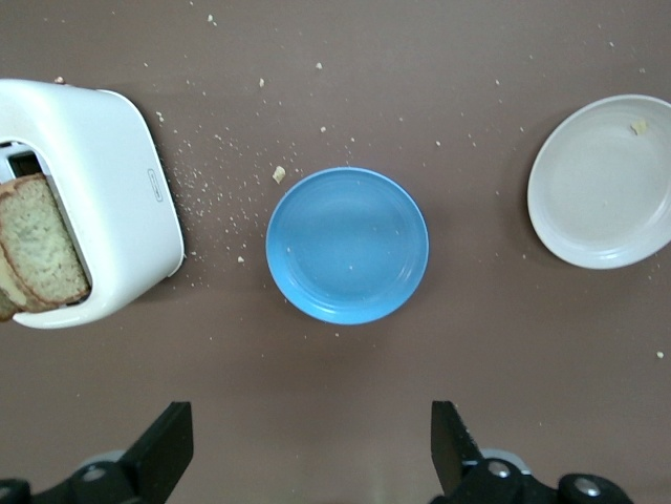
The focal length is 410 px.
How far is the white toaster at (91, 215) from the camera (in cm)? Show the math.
Real size ≈ 22.0 cm
Edge pixels: (79, 88), (102, 316)
Apparent size = √((102 − 79)² + (316 − 88)²) = 229 px
Distance from the camera = focal length × real size / apparent size = 410 × 22.0 / 229 = 39.4 cm
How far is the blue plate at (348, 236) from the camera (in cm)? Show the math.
Real size ≈ 19.7 cm
Edge pixels: (266, 246), (428, 246)
Apparent size = 428 − 266 = 162 px
Distance from the camera = focal length × real size / apparent size = 410 × 19.7 / 162 = 49.9 cm
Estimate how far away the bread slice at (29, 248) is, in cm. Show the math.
Real size ≈ 10.9 cm
Edge pixels: (4, 184), (53, 308)
Apparent size = √((53 − 4)² + (308 − 184)²) = 133 px
Distance from the camera = focal length × real size / apparent size = 410 × 10.9 / 133 = 33.6 cm
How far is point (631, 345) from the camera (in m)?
0.545
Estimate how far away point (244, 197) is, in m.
0.507
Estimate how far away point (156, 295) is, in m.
0.549
